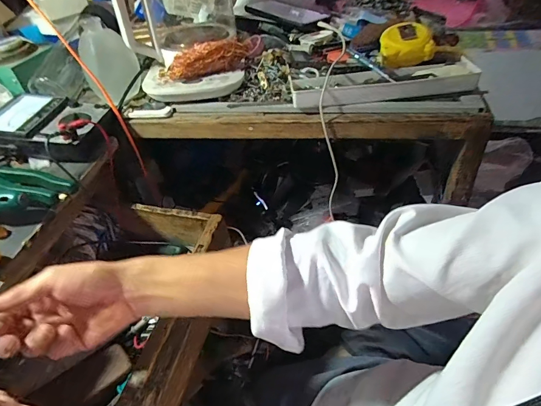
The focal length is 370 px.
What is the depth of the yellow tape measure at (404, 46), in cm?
55.8
